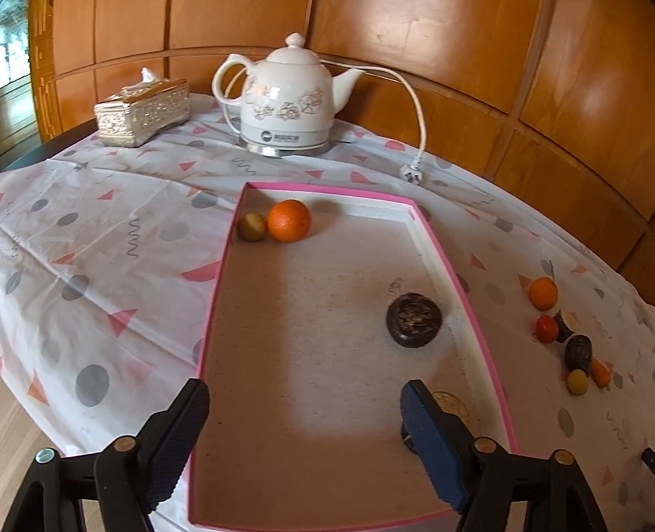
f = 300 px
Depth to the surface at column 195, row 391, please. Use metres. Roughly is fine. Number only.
0.09
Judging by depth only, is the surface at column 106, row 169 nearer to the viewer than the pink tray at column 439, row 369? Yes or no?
no
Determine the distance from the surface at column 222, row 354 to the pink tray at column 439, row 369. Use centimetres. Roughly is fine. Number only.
15
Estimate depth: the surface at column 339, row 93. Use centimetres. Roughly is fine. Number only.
41
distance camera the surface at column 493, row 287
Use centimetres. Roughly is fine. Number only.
30
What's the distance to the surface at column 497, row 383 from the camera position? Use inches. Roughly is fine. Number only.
7
